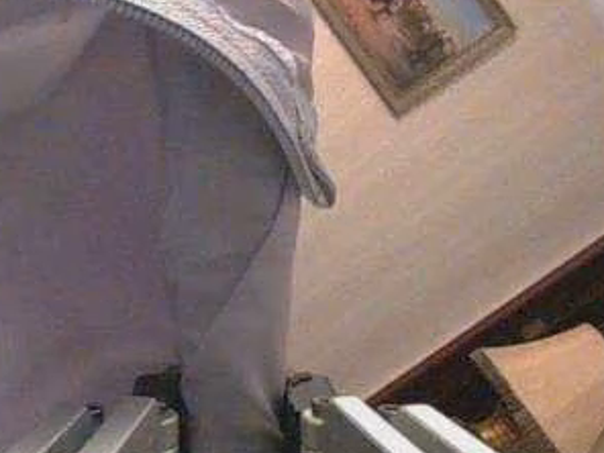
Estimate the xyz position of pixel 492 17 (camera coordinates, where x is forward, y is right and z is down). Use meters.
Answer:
(3.551, 0.807, -0.901)

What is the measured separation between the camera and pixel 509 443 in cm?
245.3

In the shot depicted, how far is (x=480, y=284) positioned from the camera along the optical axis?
3778 millimetres

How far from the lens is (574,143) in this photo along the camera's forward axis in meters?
3.689

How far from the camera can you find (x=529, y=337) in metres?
3.665

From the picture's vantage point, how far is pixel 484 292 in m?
3.785

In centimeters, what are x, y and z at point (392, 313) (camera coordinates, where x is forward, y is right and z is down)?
(377.9, 40.4, 39.8)

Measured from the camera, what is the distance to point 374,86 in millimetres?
3578

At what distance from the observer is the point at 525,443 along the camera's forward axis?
2.468m

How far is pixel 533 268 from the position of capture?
377.8cm

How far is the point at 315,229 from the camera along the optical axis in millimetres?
3658
